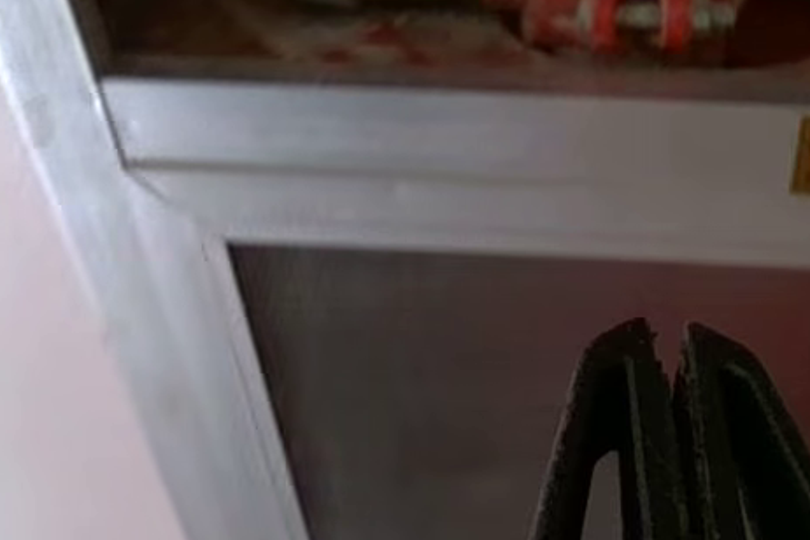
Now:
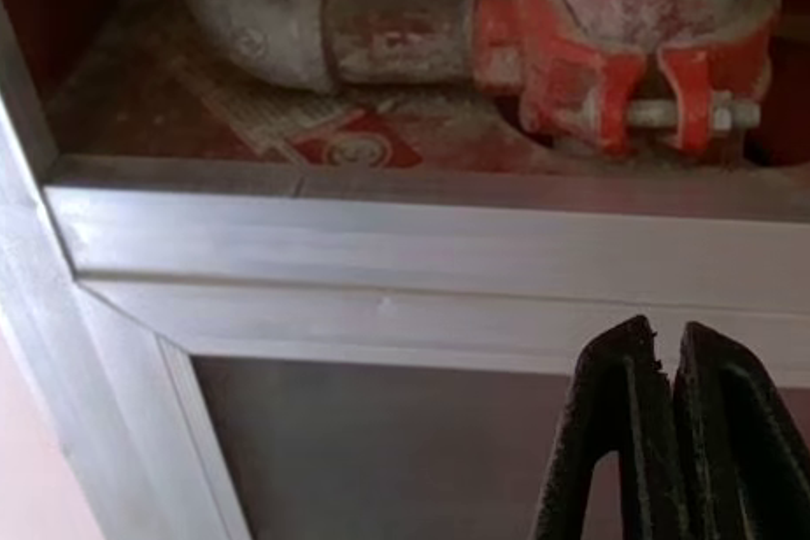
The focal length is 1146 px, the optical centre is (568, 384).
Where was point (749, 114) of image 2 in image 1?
[726, 16]
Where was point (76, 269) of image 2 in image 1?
[126, 158]
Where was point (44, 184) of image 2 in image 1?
[100, 78]
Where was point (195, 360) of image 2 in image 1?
[231, 247]
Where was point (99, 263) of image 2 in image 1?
[147, 153]
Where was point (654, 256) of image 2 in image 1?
[642, 141]
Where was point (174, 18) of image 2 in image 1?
out of view
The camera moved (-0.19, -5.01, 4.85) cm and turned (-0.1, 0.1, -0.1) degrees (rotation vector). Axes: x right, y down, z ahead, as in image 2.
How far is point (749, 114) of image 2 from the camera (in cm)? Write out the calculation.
Match in image 1: (726, 16)
Lens distortion: small
Without the rotation = (726, 16) rotated by (0.1, -0.1, 0.1) degrees = (725, 14)
Parallax in y = 14 - 114 = -100 px
Pixels from centre = 14 - 384 = -370 px
Depth = (focal length × move down - pixels from centre × move ahead) / parallax = (1146 × (-5.01) - (-370) × 4.85) / (-100) = (-5741.46 - (-1794.5)) / (-100) = -3946.96 / (-100) = 39.5 cm
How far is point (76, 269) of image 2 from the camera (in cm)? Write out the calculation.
Match in image 1: (126, 158)
Lens distortion: small
Without the rotation = (126, 158) rotated by (0.1, -0.1, 0.1) degrees = (124, 155)
Parallax in y = 155 - 269 = -114 px
Pixels from centre = 155 - 384 = -229 px
Depth = (focal length × move down - pixels from centre × move ahead) / parallax = (1146 × (-5.01) - (-229) × 4.85) / (-114) = (-5741.46 - (-1110.65)) / (-114) = -4630.81 / (-114) = 40.6 cm
